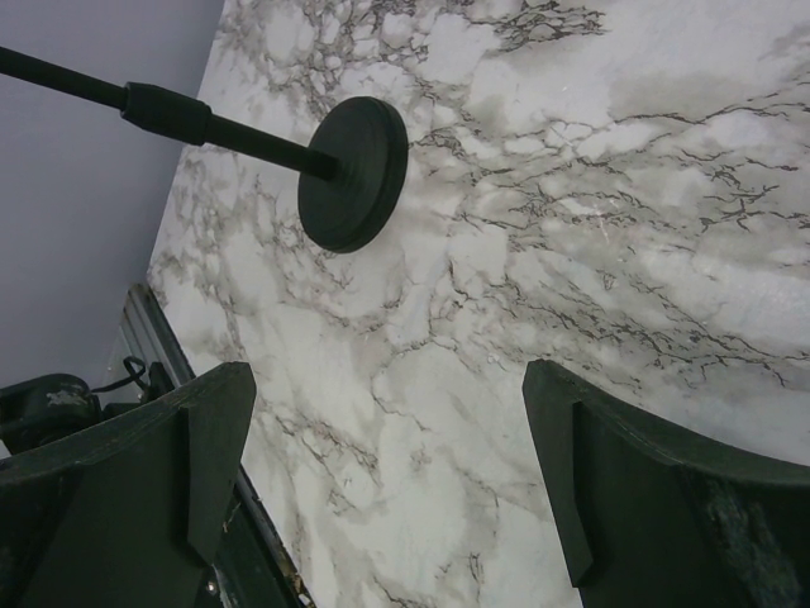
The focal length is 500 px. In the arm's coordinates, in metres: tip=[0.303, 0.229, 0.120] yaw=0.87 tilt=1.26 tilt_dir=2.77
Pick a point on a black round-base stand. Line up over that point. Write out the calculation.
Black round-base stand: at (352, 165)
Where the gripper would land: (564, 390)
Gap right in the image ≈ -0.127 m
Gap up in the image ≈ 0.155 m
Image right, in the arm's axes = (cos(yaw), sin(yaw)) = (cos(0.87), sin(0.87)) = (0.645, 0.764)
Image up, in the arm's axes = (-sin(yaw), cos(yaw)) = (-0.764, 0.645)
Move = gap right × image right + gap up × image up = -0.127 × (0.645, 0.764) + 0.155 × (-0.764, 0.645) = (-0.200, 0.003) m
Target = tip + move = (0.303, 0.229) + (-0.200, 0.003) = (0.103, 0.232) m
Length of the move = √((-0.200)² + 0.003²) = 0.200 m
Already lined up (within 0.02 m)? 0.200 ≥ 0.02, so no
